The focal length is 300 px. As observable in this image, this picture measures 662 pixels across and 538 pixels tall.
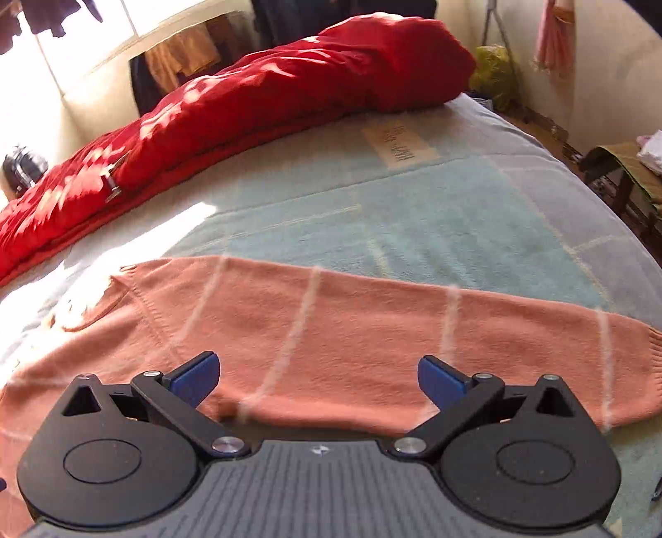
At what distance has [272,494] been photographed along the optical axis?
44 mm

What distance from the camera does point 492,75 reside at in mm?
1357

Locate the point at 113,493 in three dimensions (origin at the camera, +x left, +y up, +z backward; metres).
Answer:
(0.037, -0.037, -0.036)

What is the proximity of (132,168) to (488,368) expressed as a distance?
2.135ft

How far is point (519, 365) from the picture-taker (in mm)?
171

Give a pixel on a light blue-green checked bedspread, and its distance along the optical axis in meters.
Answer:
[414, 199], 0.316 meters

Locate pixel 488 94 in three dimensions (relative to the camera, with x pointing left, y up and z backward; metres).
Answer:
(-1.079, 1.224, -1.484)

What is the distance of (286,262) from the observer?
0.972 ft

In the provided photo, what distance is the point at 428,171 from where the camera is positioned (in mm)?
344

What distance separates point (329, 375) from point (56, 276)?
0.645 meters

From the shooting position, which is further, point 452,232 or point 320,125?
point 320,125

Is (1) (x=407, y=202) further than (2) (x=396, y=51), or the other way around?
(2) (x=396, y=51)

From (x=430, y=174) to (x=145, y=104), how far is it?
1623 millimetres

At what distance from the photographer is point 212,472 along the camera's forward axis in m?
0.048

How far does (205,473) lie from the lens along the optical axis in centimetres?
4.8

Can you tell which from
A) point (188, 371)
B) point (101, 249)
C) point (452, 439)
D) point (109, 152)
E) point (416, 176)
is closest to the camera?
point (452, 439)

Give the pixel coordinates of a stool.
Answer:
[620,174]

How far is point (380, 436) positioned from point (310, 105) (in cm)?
50.0

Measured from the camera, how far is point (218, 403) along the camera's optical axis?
195 millimetres
